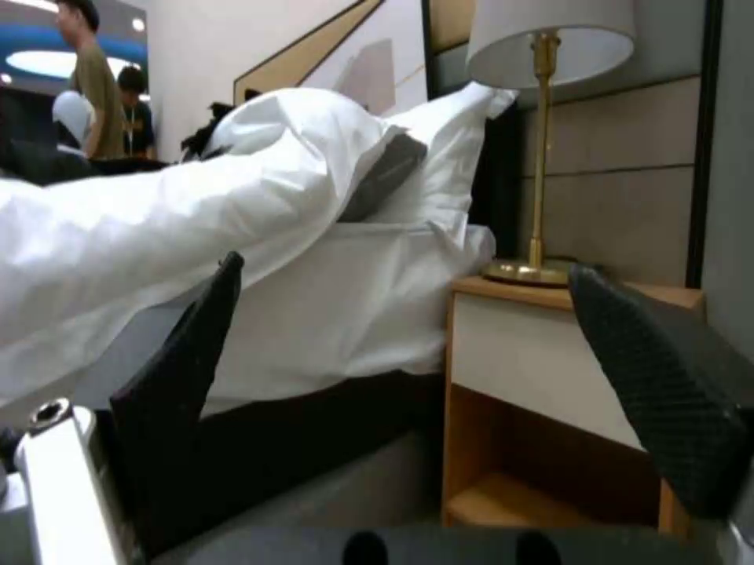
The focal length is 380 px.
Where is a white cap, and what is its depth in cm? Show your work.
Location: (499, 34)
Edge pixels: (470, 44), (633, 44)
Size in the image = 633 − 470 = 163 px
Physical size ≈ 27.5 cm
Distance from the camera = focal length × physical size / size in the image = 380 × 27.5 / 163 = 64.1 cm
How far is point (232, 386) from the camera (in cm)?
49.1
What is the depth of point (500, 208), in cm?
92.9
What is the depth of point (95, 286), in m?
0.373
